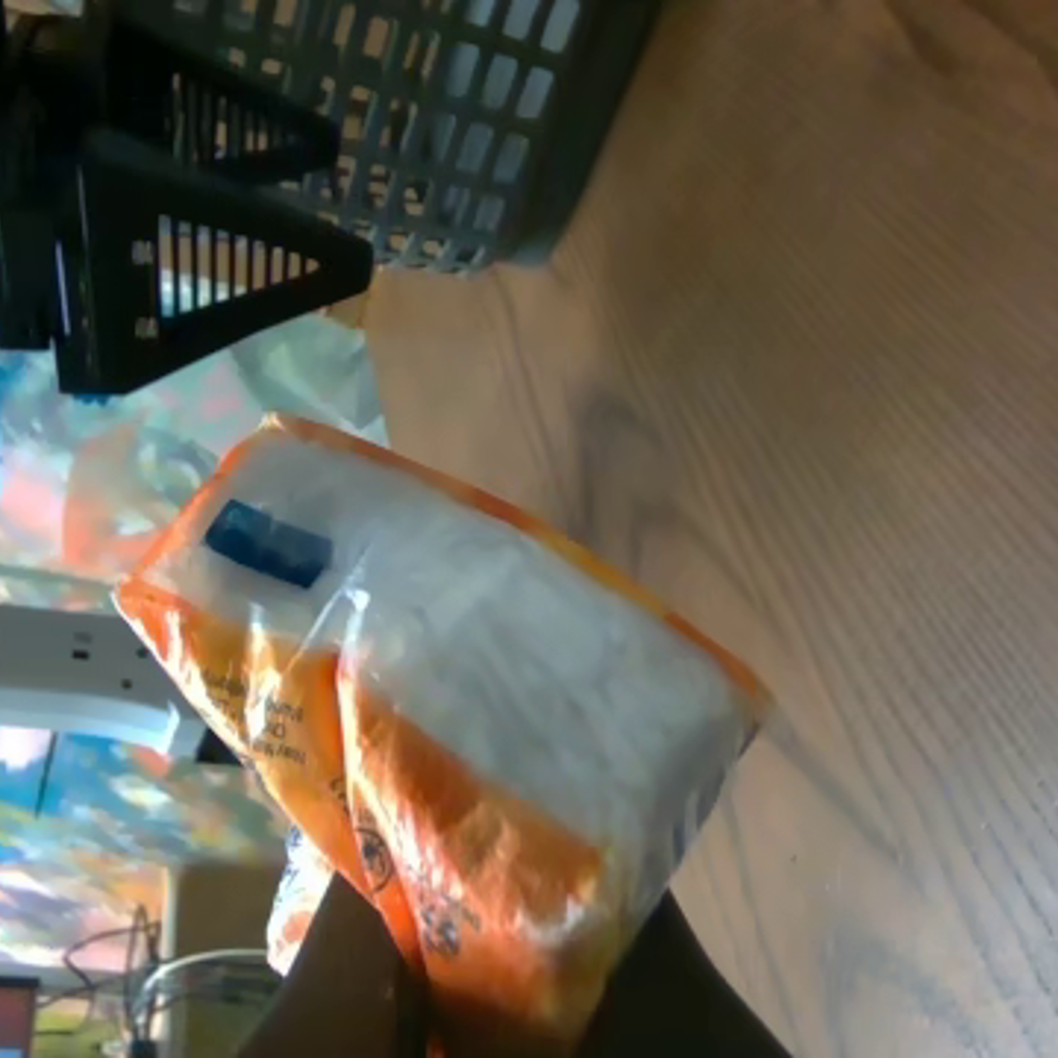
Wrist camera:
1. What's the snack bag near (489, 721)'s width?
Probably around 3.2 cm.
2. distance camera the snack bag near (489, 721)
Its depth is about 7.2 cm.
